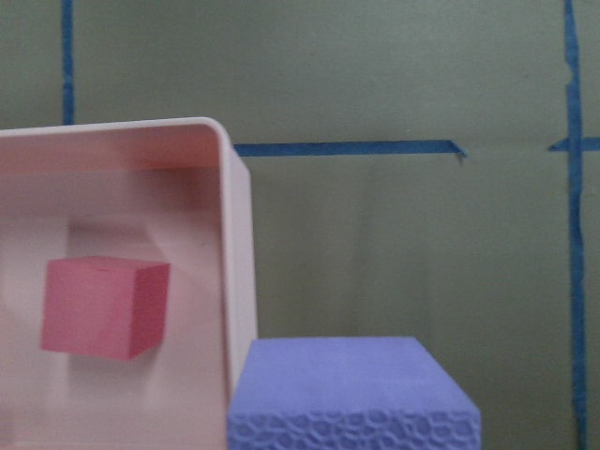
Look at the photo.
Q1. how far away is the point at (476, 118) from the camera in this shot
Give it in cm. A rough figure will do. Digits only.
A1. 33

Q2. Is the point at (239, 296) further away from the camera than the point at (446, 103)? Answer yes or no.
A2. No

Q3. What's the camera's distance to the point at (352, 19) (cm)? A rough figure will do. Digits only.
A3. 34

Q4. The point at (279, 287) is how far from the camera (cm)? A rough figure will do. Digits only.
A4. 34

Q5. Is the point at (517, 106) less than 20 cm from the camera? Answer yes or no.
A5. No

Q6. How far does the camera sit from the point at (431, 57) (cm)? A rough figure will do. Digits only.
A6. 33

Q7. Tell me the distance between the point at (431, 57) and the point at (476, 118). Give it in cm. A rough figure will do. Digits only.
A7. 6

